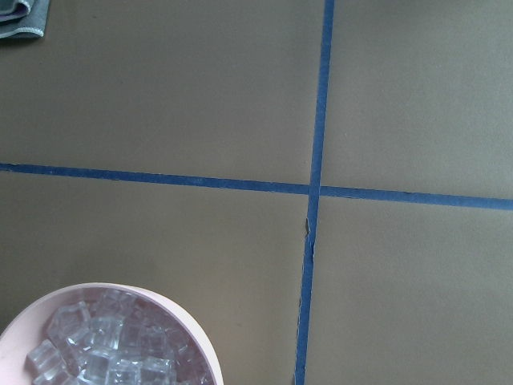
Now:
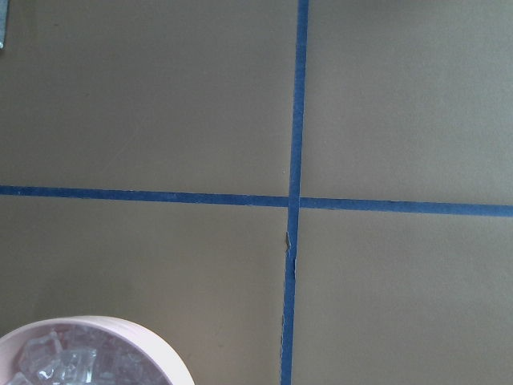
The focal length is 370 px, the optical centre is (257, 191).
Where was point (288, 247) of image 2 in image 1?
[307, 232]
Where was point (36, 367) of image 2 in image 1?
[66, 333]
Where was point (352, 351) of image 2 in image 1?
[365, 334]
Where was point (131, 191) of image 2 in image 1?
[159, 174]
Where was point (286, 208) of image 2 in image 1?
[307, 196]
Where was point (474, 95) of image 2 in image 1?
[487, 96]
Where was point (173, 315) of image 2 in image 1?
[194, 294]
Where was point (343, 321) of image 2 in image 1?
[358, 304]
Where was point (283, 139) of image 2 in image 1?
[306, 130]
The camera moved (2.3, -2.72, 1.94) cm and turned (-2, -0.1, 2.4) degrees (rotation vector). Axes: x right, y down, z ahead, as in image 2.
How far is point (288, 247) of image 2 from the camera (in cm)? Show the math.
Match in image 1: (307, 232)
Lens distortion: small
With the camera's turn undone = (307, 232) rotated by (2, 0.1, -2.4) degrees = (309, 217)
Shift in y = 217 - 247 = -30 px
Pixels from centre = 217 - 191 = 26 px
Depth = (focal length * move down - pixels from centre * move ahead) / shift = (370 * (-2.72) - 26 * 1.94) / (-30) = (-1006.4 - 50.44) / (-30) = -1056.84 / (-30) = 35.2 cm
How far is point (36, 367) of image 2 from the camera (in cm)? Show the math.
Match in image 1: (66, 333)
Lens distortion: small
With the camera's turn undone = (66, 333) rotated by (2, 0.1, -2.4) degrees = (75, 326)
Shift in y = 326 - 367 = -41 px
Pixels from centre = 326 - 191 = 135 px
Depth = (focal length * move down - pixels from centre * move ahead) / shift = (370 * (-2.72) - 135 * 1.94) / (-41) = (-1006.4 - 261.9) / (-41) = -1268.3 / (-41) = 30.9 cm
